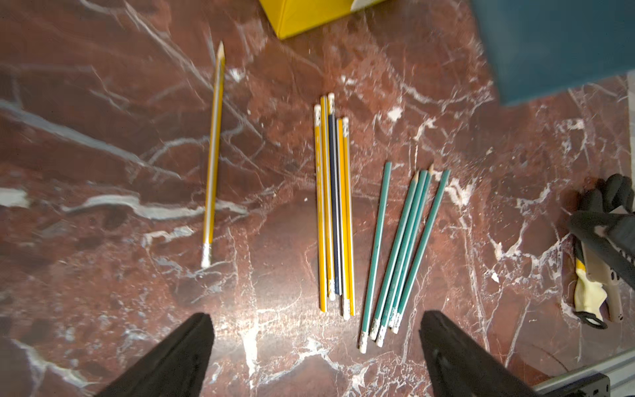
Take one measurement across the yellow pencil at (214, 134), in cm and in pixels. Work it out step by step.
Real span ≈ 18.3 cm
Edges: (205, 267), (222, 42)
Span in pixels = √((222 - 205)² + (267 - 42)²) = 226 px
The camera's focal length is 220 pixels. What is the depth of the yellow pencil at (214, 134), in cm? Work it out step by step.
Depth = focal length × real span / span in pixels = 220 × 18.3 / 226 = 17.8 cm
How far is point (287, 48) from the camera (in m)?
0.218
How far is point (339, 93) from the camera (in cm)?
23.5
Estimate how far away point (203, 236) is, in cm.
18.4
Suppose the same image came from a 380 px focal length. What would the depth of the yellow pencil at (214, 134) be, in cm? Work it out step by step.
Depth = focal length × real span / span in pixels = 380 × 18.3 / 226 = 30.8 cm
